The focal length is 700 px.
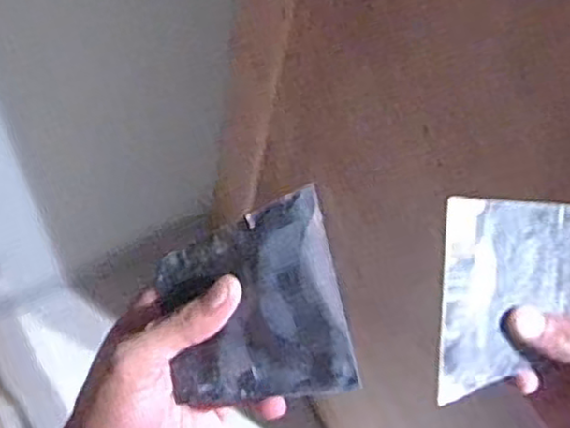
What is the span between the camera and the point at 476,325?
0.393 m

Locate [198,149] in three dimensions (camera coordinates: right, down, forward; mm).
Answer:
(-162, -121, 1299)

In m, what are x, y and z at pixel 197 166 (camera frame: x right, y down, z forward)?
(-0.167, -0.091, 1.320)

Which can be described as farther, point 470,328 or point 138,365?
point 470,328

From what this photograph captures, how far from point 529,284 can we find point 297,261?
13.8 cm

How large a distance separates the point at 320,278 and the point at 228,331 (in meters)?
0.055

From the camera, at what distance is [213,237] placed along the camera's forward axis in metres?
0.366

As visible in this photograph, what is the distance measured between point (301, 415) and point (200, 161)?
615 mm

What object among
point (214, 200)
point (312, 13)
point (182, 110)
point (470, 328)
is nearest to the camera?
point (470, 328)

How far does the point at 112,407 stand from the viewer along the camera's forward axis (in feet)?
1.116

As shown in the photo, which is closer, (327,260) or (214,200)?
(327,260)

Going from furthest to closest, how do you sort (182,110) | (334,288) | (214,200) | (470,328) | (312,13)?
(214,200) > (182,110) > (312,13) > (470,328) > (334,288)

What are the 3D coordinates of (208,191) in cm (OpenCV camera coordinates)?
(-15.0, -4.4, 135.1)

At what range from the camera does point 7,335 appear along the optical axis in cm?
155.3

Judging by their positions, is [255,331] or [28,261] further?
[28,261]

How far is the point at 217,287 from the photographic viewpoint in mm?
348

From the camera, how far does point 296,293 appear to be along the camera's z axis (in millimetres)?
343

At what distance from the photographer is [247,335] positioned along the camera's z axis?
35.0cm

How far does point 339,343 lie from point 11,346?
141.3 centimetres

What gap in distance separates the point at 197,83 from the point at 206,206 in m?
0.277

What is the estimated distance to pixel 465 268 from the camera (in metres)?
0.378

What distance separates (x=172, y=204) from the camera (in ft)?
4.445

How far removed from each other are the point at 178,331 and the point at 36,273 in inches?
49.96
